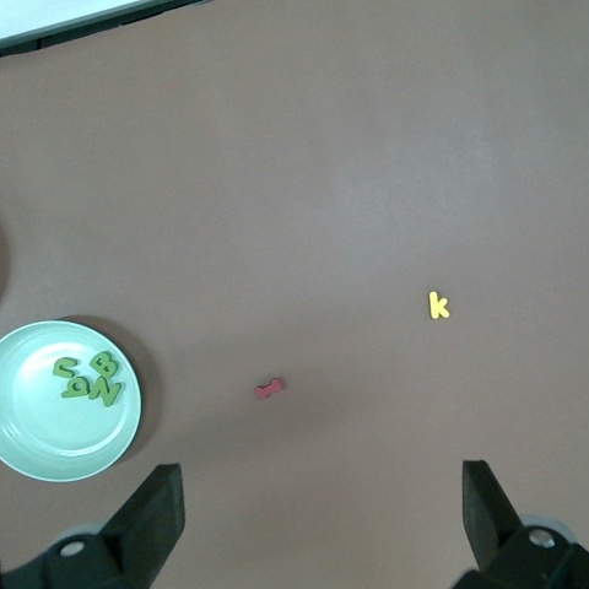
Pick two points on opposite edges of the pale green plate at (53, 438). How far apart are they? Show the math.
Real span ≈ 20.0 cm
Edge pixels: (57, 320), (57, 481)
Span in the image = 481 − 320 = 161 px
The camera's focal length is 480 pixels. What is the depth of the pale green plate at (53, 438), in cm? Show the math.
Distance from the camera = focal length × real span / span in the image = 480 × 20.0 / 161 = 59.6 cm
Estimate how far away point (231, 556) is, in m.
0.62
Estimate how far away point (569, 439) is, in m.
0.62
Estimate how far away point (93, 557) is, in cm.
10.0
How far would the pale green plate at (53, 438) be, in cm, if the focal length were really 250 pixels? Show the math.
Distance from the camera = focal length × real span / span in the image = 250 × 20.0 / 161 = 31.1 cm
